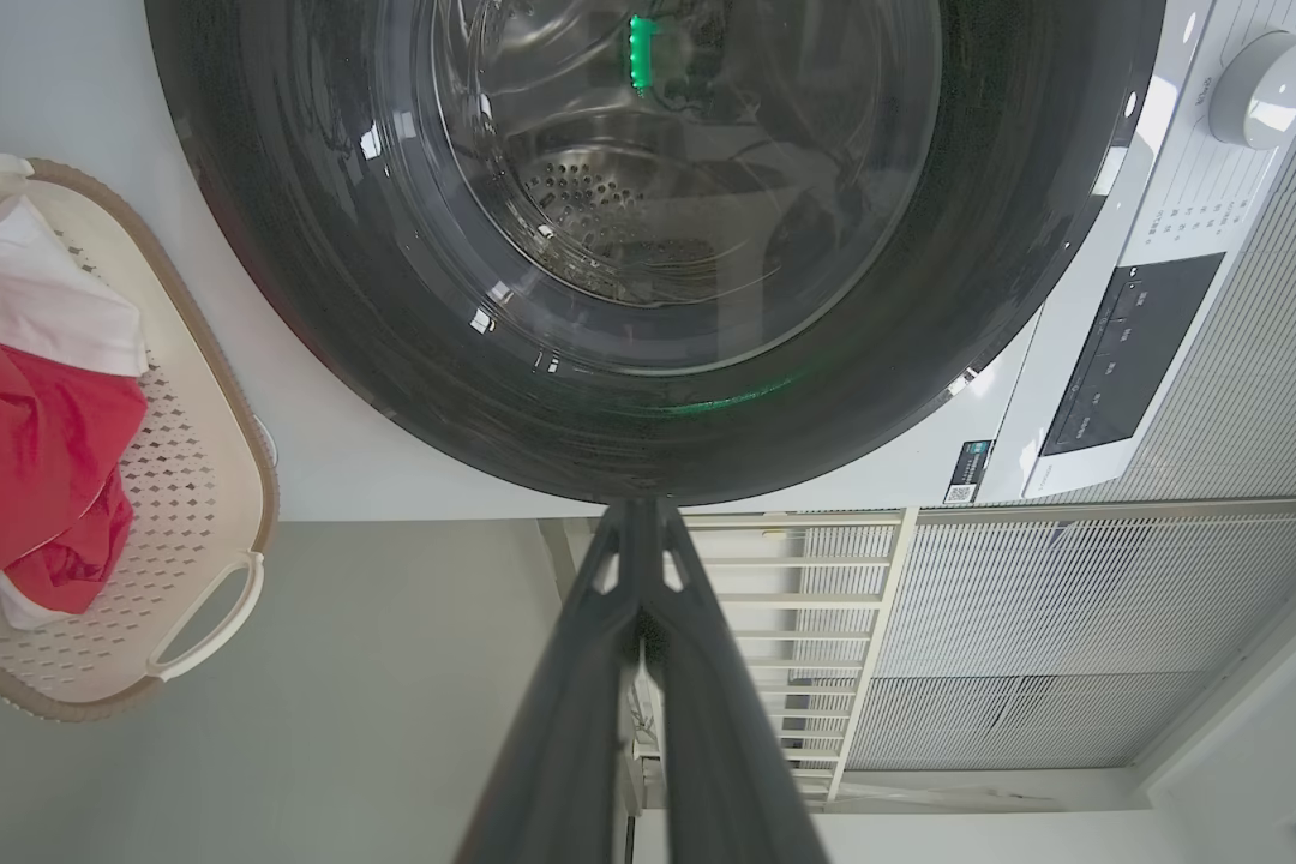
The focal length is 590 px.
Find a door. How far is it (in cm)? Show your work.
Position in the image: (352, 299)
Edges: (237, 253), (1074, 253)
Span in pixels = 1074 - 237 = 837 px
Real span ≈ 46.6 cm
Depth = focal length * real span / span in pixels = 590 * 46.6 / 837 = 32.8 cm
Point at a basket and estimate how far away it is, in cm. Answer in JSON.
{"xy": [220, 480], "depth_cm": 45.0}
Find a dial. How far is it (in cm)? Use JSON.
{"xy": [1269, 84], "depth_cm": 26.8}
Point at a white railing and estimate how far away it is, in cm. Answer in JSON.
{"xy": [832, 625], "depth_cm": 178.1}
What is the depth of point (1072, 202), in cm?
29.0
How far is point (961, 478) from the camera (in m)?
0.464
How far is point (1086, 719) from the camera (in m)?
2.153
